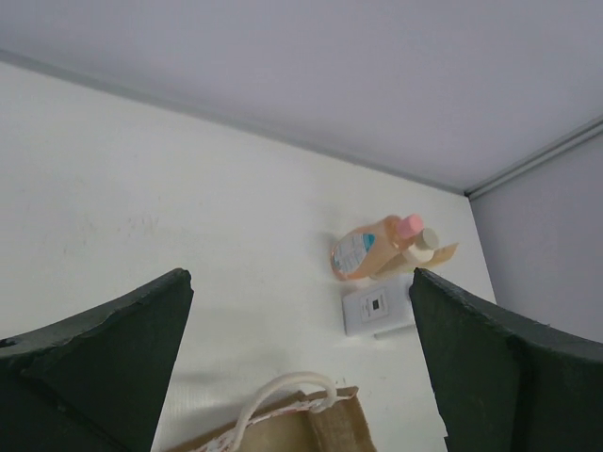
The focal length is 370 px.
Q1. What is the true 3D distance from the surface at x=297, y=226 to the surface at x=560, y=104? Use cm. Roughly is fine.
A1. It comes to 59 centimeters.

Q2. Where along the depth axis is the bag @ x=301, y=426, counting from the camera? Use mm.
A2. The bag @ x=301, y=426 sits about 553 millimeters away.

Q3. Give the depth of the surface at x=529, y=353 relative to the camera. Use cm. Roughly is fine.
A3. 7 centimeters from the camera.

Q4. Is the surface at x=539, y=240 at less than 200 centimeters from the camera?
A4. Yes

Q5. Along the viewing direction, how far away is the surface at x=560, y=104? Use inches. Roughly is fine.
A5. That's 29 inches.

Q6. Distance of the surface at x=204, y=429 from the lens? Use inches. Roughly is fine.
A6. 20 inches from the camera.

